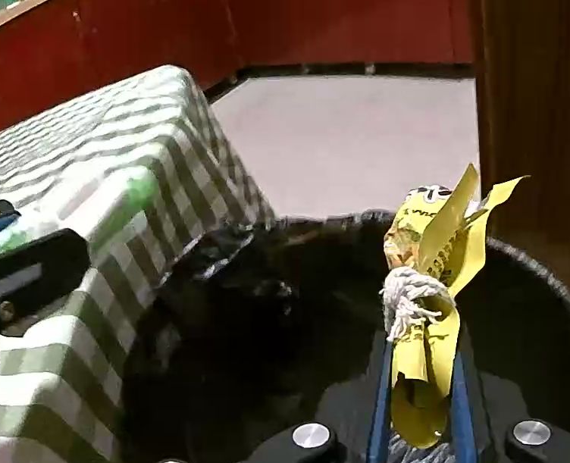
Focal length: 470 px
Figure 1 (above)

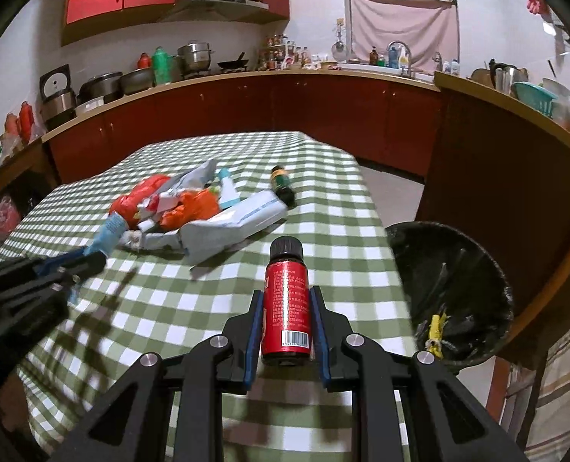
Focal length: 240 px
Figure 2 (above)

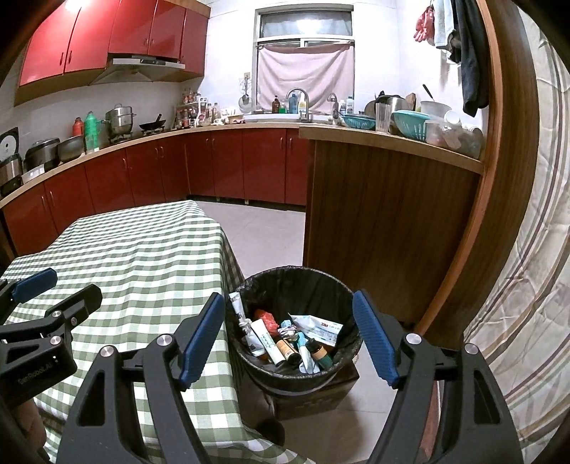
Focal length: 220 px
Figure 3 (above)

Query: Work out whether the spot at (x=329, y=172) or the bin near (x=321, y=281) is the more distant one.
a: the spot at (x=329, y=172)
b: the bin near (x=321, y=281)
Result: a
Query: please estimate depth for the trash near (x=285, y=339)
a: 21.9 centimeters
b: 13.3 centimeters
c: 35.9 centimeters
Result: c
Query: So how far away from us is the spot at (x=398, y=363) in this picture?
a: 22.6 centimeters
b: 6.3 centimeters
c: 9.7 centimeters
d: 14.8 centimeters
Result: b
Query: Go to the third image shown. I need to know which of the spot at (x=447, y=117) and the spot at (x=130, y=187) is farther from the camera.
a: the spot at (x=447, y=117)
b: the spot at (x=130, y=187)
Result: b
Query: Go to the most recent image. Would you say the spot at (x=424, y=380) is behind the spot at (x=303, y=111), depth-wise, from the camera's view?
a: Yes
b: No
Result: b
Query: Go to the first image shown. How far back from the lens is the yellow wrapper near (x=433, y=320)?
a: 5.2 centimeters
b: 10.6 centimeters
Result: b
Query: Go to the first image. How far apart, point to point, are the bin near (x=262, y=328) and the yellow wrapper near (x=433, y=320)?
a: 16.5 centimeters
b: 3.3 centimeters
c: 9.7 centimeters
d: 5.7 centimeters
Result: a
